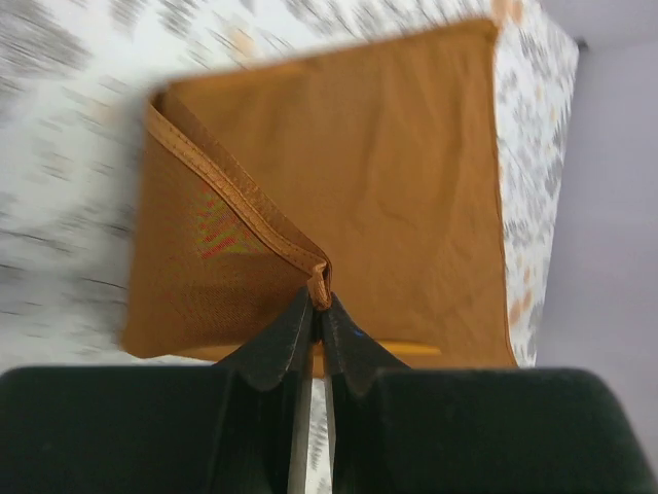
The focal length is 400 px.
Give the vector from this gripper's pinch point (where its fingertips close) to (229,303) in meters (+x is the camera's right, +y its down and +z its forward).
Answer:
(-0.035, 0.003, 0.010)

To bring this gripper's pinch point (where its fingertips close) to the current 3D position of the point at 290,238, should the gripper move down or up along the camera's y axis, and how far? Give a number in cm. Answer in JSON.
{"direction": "up", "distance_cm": 2.3}

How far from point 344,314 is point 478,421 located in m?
0.086

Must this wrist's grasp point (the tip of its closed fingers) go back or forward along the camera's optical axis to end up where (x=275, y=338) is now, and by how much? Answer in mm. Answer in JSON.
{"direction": "back", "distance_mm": 53}

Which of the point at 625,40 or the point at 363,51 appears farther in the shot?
the point at 625,40

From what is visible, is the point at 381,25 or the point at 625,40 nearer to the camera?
the point at 381,25

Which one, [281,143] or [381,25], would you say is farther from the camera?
[381,25]

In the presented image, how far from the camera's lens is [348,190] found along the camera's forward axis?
268mm

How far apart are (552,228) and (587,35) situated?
26.5cm

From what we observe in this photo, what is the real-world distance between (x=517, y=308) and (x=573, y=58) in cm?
34.4

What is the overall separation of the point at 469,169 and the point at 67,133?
1.061 ft

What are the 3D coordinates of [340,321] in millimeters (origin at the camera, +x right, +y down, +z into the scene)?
(5, 19, 111)

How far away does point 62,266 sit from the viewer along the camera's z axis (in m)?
0.162

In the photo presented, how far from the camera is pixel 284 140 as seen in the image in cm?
22.7

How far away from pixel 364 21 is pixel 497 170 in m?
0.227

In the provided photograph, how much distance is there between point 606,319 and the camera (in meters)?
0.573

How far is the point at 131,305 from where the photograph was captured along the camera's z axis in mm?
172

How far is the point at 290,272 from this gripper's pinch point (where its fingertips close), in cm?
1.7

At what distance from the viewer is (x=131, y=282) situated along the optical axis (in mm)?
171

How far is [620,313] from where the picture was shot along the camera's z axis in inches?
22.06

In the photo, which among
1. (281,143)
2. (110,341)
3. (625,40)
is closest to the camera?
(110,341)

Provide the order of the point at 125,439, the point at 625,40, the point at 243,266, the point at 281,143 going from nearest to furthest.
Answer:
the point at 125,439, the point at 243,266, the point at 281,143, the point at 625,40

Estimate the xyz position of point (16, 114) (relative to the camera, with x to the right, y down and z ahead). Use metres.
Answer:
(-0.111, -0.050, 0.145)

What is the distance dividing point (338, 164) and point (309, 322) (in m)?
0.160

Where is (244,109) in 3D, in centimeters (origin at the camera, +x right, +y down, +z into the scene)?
(-4.0, -7.3, 20.8)

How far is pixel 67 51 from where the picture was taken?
0.153 metres

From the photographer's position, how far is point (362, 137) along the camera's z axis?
0.271 metres
